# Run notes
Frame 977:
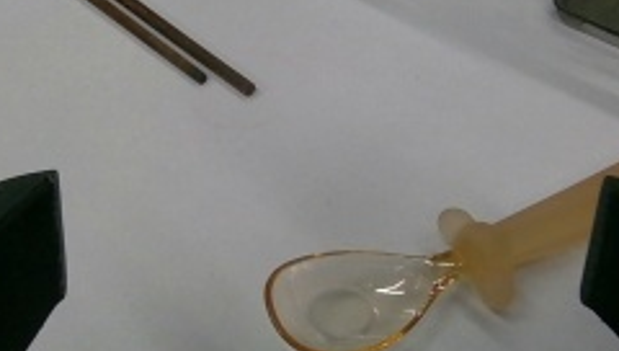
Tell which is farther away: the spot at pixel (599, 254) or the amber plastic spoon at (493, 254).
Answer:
Of the spot at pixel (599, 254) and the amber plastic spoon at (493, 254), the one farther from the camera is the amber plastic spoon at (493, 254).
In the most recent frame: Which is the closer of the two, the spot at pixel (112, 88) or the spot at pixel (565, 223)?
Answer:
When the spot at pixel (112, 88) and the spot at pixel (565, 223) are compared by distance to the camera, the closer is the spot at pixel (565, 223).
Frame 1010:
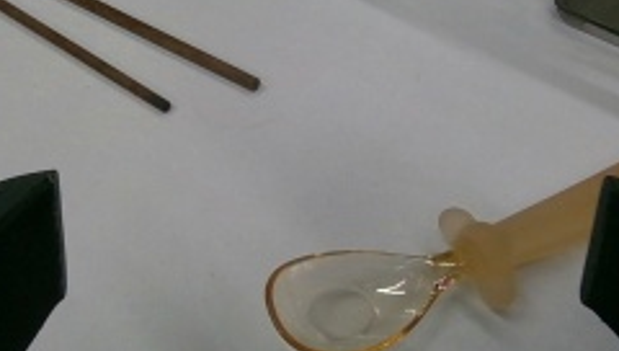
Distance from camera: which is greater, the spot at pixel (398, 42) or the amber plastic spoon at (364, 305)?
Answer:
Depth comparison of the spot at pixel (398, 42) and the amber plastic spoon at (364, 305): the farther is the spot at pixel (398, 42).
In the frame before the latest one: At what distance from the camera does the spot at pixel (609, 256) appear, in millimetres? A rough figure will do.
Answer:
The range from the camera to the spot at pixel (609, 256) is 88 millimeters.
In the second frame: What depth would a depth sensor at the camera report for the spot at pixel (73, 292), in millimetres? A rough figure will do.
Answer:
The estimated depth of the spot at pixel (73, 292) from the camera is 148 millimeters.
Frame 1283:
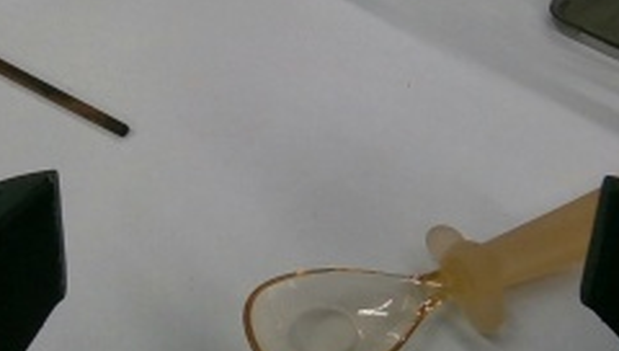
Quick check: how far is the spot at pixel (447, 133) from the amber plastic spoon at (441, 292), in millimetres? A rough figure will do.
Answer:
The spot at pixel (447, 133) and the amber plastic spoon at (441, 292) are 55 millimeters apart.
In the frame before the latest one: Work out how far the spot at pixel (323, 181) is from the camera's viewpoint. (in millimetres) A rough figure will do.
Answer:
The range from the camera to the spot at pixel (323, 181) is 166 millimeters.
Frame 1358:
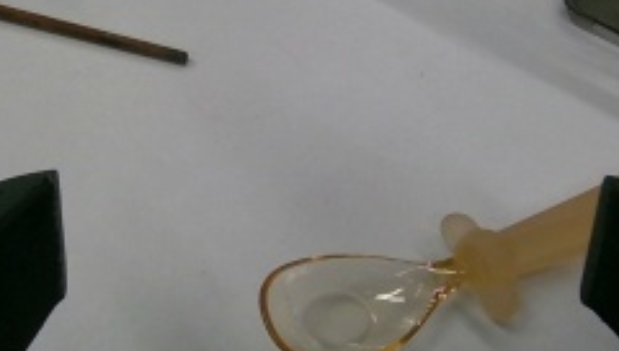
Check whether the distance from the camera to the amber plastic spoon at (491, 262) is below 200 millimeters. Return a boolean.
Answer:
True
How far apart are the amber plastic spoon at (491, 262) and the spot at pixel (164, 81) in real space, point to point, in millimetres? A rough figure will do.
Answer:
The segment joining the amber plastic spoon at (491, 262) and the spot at pixel (164, 81) has a length of 117 millimeters.
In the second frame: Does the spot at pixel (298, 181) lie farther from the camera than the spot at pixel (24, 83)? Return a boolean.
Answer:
False
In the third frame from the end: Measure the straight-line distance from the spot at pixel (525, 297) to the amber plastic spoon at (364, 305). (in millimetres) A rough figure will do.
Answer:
A straight line from the spot at pixel (525, 297) to the amber plastic spoon at (364, 305) would be 39 millimeters long.
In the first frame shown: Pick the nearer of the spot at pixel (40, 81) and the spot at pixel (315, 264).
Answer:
Of the spot at pixel (40, 81) and the spot at pixel (315, 264), the one in front from the camera's view is the spot at pixel (315, 264).
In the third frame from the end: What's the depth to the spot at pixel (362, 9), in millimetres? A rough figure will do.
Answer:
The range from the camera to the spot at pixel (362, 9) is 216 millimeters.
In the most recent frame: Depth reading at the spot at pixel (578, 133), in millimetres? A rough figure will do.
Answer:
The camera sees the spot at pixel (578, 133) at a depth of 168 millimeters.
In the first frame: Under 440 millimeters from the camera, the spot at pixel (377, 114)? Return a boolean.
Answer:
True
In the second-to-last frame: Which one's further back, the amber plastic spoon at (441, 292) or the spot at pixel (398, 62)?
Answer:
Between the spot at pixel (398, 62) and the amber plastic spoon at (441, 292), the one that lies farther from the camera is the spot at pixel (398, 62).
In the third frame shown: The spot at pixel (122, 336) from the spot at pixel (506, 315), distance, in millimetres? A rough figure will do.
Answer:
The estimated distance from the spot at pixel (506, 315) to the spot at pixel (122, 336) is 92 millimeters.
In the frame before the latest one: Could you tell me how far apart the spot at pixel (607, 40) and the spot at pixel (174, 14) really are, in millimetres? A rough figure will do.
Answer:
The straight-line distance between the spot at pixel (607, 40) and the spot at pixel (174, 14) is 155 millimeters.
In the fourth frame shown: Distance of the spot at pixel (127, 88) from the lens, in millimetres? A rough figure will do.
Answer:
From the lens, the spot at pixel (127, 88) is about 184 millimeters away.
